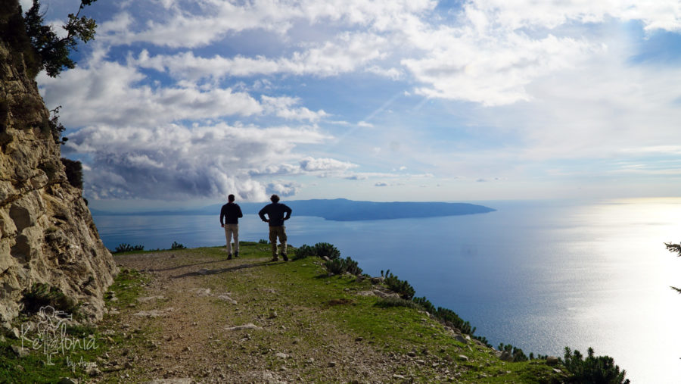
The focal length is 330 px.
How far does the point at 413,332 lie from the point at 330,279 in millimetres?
6975

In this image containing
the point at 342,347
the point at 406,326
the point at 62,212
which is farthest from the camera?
the point at 62,212

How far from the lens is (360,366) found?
6.89 metres

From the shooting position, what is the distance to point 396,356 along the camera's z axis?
7.39 m

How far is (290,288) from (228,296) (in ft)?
8.20

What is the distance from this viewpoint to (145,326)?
8.94 m

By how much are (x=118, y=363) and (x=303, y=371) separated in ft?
12.1

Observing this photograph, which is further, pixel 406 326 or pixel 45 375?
pixel 406 326

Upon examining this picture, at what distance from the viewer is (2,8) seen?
30.6 ft

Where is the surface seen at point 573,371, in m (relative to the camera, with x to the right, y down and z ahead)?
(4.60, 3.54, 6.50)

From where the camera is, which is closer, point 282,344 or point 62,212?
point 282,344

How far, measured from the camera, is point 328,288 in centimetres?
1392

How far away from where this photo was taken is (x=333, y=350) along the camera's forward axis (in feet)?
25.2

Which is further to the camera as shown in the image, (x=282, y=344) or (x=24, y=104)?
(x=24, y=104)

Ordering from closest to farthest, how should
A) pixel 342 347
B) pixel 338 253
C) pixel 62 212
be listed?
pixel 342 347
pixel 62 212
pixel 338 253

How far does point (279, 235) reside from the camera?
63.8ft

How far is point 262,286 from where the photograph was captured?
13750 millimetres

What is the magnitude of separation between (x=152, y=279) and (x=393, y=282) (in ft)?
35.3

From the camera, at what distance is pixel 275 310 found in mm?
10672

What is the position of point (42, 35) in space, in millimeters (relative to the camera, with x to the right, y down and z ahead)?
(-11758, -6156, 12984)

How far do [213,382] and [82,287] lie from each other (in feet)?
24.1

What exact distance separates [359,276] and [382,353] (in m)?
8.68

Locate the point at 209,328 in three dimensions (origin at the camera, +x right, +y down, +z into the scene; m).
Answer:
(-3.57, 3.70, 8.94)
